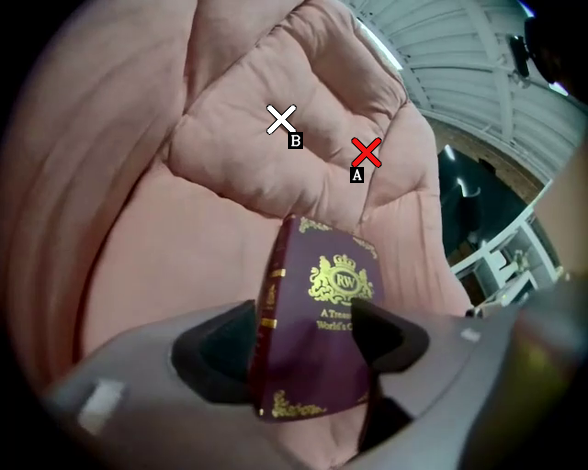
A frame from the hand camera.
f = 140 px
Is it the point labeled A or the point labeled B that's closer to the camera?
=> The point labeled B.
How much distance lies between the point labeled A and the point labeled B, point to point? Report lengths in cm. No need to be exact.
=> 19 cm.
